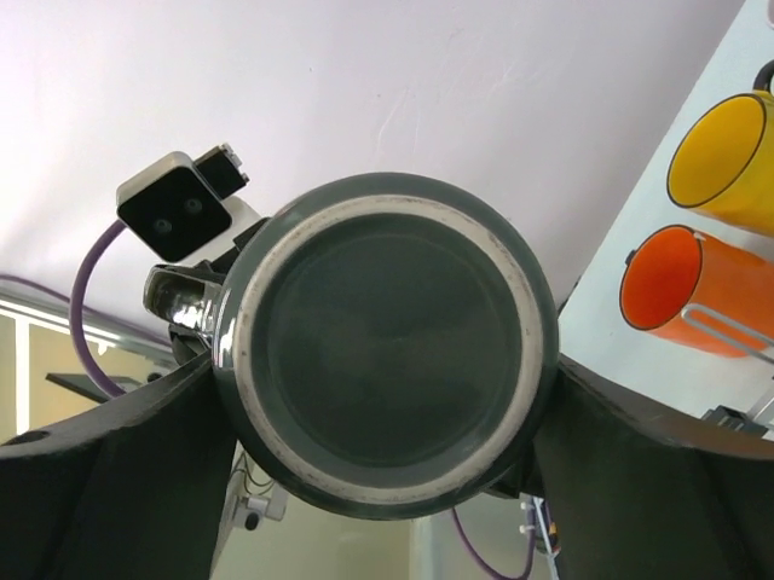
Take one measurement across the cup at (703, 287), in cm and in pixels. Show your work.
Actual size ≈ 8.1 cm
Endpoints: (684, 345), (719, 241)
Size in the image = √((719 - 684)² + (345 - 241)²) = 110 px
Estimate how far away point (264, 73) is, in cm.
62.8
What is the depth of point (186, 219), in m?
0.238
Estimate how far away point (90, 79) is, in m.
0.640
